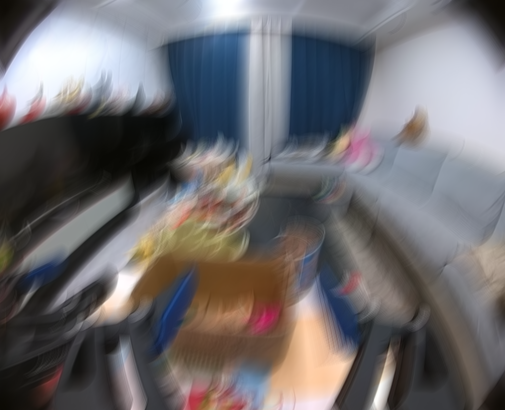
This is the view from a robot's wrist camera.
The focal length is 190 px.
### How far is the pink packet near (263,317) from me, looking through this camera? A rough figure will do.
0.3 metres

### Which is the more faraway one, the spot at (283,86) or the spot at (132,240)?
the spot at (283,86)

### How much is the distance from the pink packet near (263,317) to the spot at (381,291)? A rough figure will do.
0.9 metres

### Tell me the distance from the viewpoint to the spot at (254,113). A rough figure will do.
2.3 metres

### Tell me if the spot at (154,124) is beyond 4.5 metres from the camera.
no

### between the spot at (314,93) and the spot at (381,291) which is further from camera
the spot at (314,93)

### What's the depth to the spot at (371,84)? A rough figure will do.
2.0 metres

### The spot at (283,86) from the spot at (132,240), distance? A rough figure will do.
2.5 metres

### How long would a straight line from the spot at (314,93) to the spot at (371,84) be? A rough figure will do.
1.0 metres

